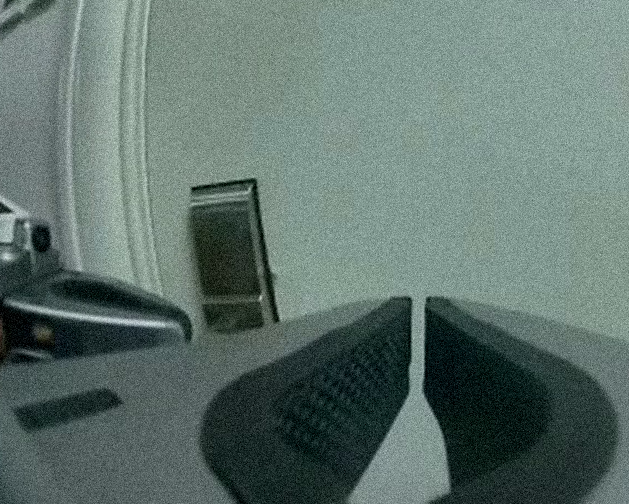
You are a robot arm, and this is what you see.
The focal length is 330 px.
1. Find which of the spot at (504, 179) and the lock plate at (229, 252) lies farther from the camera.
the lock plate at (229, 252)
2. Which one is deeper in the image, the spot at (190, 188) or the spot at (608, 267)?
the spot at (190, 188)
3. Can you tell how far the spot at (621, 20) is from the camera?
0.168m
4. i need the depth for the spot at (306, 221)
0.310m
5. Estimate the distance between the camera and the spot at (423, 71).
0.247m
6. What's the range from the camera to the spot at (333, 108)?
0.281m
